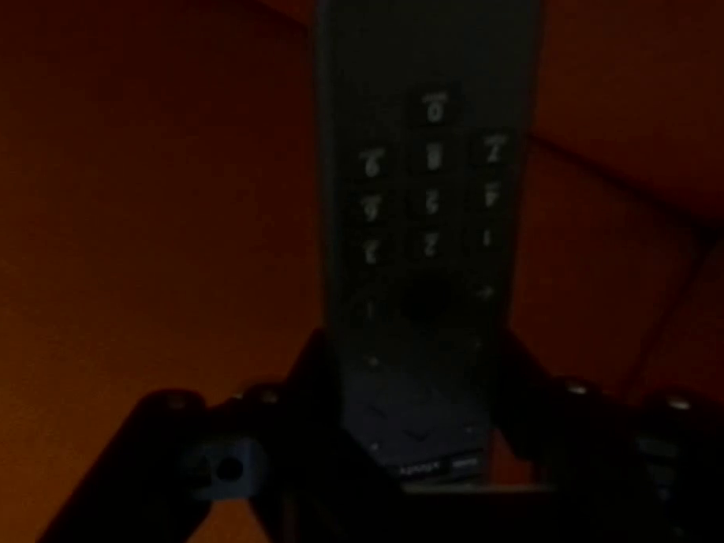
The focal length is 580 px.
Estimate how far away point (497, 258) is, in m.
0.129
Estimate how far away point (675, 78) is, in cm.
20.3
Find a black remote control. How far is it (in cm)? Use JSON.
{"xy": [427, 61], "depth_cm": 10.9}
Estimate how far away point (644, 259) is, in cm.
30.0
